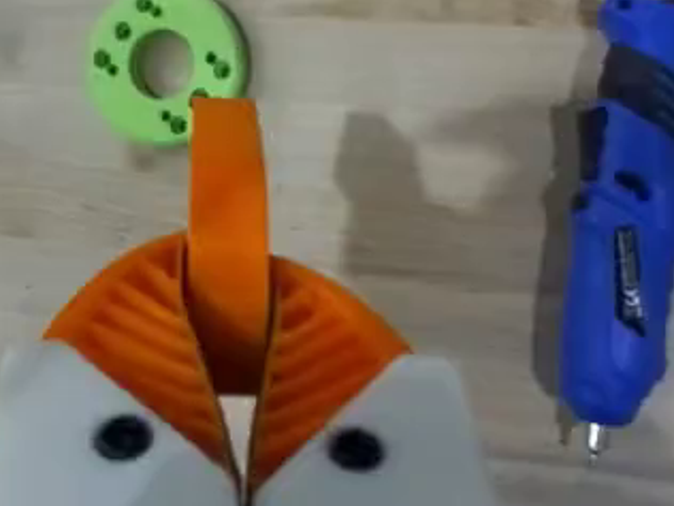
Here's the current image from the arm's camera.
Measure the straight-line distance from the point at column 621, row 502 to the point at column 521, row 389. Give it in metres.
Answer: About 0.075 m apart.
Judging from the image, how far is the point at column 325, row 11 from the point at column 15, row 323 (metres)?
Answer: Roughly 0.258 m in a straight line.
How far is the point at column 15, row 265 from me, looking through this camera (metres)?
Answer: It's about 0.452 m away.
distance from camera to the point at column 325, row 11 (metres)?
Answer: Maybe 0.422 m.
I need to know if the point at column 457, row 242 is closer than 0.17 m to the camera. (yes/no)
Answer: no
Depth of the point at column 621, row 502 from the viewer (metres)?
Answer: 0.430 m from the camera.
What is the distance between the camera and the point at column 15, row 323 (metres)?
Answer: Looks like 0.455 m.
Depth of the point at column 446, row 33 from the viewer (metres)?
Answer: Depth: 0.417 m.
